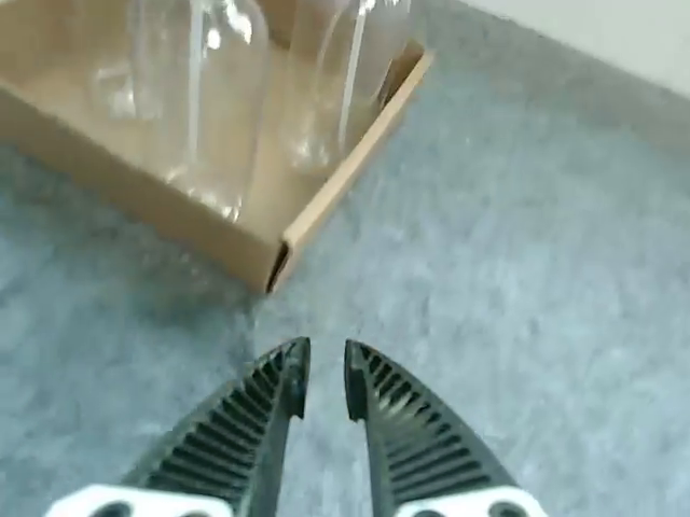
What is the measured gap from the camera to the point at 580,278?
252mm

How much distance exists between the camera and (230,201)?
0.208 meters

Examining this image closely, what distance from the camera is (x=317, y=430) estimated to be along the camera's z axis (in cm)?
17.2

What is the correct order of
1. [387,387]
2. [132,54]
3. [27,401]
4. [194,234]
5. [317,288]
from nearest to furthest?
[387,387], [27,401], [194,234], [317,288], [132,54]

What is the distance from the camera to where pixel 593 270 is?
0.845 feet

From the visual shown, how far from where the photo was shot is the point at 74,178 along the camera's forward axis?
7.43 inches

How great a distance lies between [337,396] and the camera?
180 mm

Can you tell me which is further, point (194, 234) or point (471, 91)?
point (471, 91)

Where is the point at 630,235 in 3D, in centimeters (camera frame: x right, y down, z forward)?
(15.7, -1.4, 28.2)

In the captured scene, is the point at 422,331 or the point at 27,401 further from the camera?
the point at 422,331

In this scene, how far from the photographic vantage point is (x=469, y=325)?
215mm

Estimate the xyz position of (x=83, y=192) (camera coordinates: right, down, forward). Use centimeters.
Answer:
(-10.7, -2.6, 19.1)

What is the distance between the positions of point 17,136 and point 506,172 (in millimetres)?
232

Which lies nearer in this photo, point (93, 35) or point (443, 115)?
point (93, 35)

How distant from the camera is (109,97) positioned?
21.5cm

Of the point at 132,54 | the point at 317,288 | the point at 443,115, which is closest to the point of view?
the point at 317,288

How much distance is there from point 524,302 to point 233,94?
0.174 meters

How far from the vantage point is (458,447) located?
87mm

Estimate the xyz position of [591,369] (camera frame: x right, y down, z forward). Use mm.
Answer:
(107, 51, 223)

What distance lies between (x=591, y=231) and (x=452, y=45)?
155 mm

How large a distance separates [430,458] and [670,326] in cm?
22.7

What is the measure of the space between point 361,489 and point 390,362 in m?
0.076

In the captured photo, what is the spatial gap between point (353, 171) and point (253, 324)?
0.232 ft
